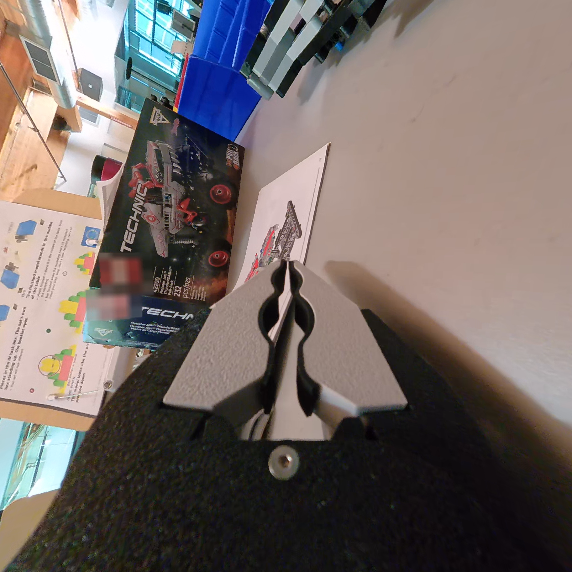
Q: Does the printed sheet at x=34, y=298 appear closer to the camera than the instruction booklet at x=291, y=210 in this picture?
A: No.
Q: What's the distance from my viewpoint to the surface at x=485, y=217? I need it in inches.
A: Looks like 3 in.
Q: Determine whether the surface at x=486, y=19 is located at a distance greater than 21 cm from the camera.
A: No.
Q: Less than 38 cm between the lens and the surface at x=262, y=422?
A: Yes.
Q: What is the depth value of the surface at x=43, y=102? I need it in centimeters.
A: I'd estimate 468 cm.
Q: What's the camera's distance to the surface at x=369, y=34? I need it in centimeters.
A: That's 17 cm.
